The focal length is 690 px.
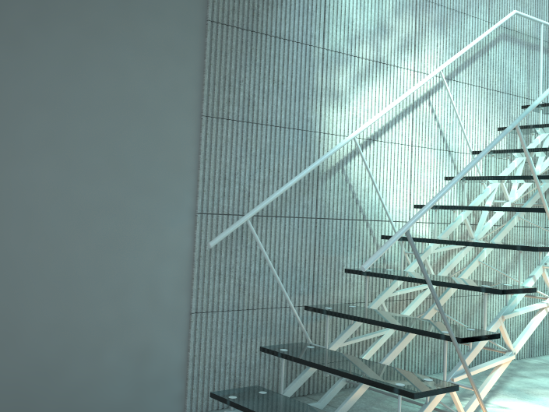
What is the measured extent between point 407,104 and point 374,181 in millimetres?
548

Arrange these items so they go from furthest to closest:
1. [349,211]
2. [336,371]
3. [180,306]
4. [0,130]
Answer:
[349,211], [180,306], [336,371], [0,130]

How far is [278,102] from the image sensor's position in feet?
10.1

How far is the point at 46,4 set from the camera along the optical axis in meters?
2.44

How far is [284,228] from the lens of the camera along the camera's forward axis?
10.3 ft

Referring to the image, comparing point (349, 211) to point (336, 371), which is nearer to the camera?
point (336, 371)

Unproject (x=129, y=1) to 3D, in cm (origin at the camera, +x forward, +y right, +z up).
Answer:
(264, -56, 80)

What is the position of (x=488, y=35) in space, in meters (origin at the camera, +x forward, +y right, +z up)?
(4.06, 1.28, 1.02)

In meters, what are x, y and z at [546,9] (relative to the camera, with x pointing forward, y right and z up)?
(4.45, 1.79, 1.29)

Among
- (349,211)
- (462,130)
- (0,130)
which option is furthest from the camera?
(462,130)

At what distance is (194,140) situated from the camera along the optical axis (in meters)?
2.84

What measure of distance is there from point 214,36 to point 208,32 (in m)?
0.03

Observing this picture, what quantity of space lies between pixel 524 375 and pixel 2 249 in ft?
9.28

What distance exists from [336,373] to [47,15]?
1.66 m

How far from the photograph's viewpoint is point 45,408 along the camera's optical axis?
2493mm

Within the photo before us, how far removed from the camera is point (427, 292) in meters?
3.40

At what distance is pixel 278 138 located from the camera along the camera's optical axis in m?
3.09

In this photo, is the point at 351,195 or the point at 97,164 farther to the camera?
the point at 351,195

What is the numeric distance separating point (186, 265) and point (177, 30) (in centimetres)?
96

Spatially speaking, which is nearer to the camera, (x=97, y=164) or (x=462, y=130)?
(x=97, y=164)

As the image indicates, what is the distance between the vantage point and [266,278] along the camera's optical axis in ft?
10.1

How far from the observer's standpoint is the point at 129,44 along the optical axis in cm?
264

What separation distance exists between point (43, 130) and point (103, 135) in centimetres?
23
